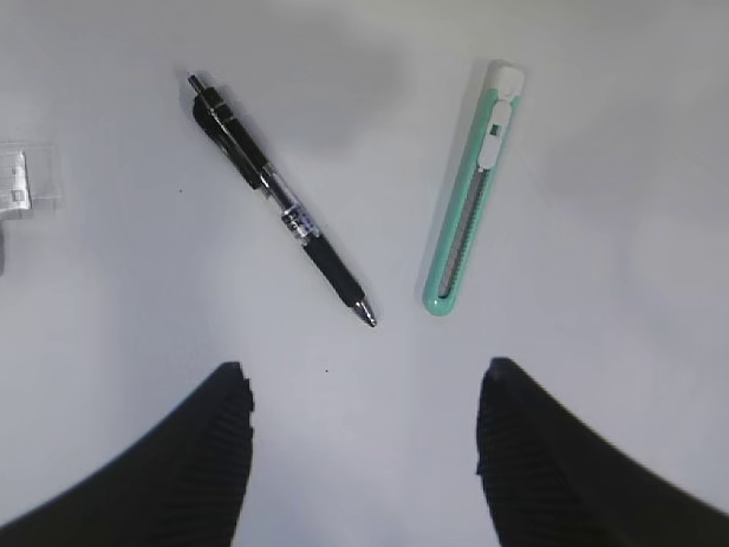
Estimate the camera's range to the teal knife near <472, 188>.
28.8 centimeters
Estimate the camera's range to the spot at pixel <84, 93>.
26.5 centimeters
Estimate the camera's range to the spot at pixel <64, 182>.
27.0 centimeters
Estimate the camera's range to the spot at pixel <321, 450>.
30.6 centimeters
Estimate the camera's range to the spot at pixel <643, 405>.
32.7 centimeters
